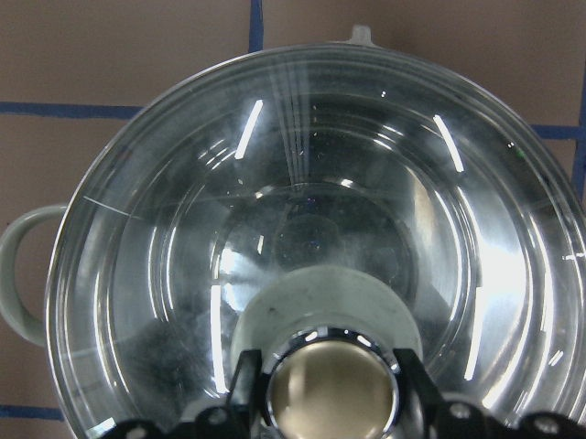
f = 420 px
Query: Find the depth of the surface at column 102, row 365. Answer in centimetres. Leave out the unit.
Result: 19.9
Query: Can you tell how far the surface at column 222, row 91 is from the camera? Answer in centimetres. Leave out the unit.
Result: 18.5
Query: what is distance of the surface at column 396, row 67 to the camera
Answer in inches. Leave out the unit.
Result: 7.1
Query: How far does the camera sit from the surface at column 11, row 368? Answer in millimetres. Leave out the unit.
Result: 333
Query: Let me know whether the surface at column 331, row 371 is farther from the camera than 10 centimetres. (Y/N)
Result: Y
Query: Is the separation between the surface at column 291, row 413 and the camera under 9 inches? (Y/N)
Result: Y
